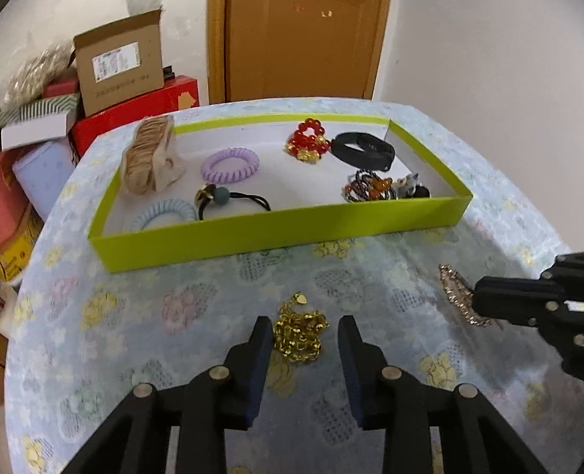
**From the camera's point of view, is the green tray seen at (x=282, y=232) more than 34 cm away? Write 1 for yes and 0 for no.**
0

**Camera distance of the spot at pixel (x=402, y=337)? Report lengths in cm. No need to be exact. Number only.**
13

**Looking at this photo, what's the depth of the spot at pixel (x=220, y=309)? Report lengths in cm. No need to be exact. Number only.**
13

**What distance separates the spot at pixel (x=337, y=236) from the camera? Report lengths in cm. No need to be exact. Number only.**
17

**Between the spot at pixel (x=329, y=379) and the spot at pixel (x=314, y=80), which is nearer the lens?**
spot at pixel (x=329, y=379)

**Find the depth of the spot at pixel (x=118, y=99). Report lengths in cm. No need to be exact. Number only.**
53

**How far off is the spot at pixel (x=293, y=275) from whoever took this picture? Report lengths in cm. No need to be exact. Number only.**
15

